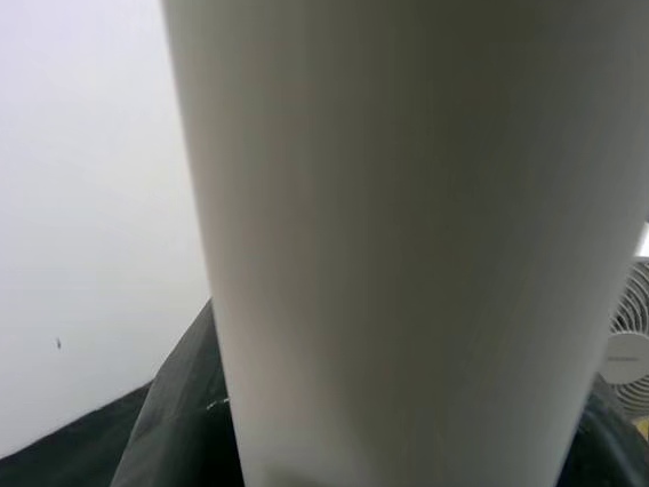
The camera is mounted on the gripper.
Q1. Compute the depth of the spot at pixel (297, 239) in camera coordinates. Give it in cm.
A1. 5.2 cm

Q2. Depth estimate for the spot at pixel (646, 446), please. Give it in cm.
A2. 6.5 cm

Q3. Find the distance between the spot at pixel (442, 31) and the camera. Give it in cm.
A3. 4.2 cm

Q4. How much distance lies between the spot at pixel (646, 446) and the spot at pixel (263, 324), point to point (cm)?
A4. 5.6 cm

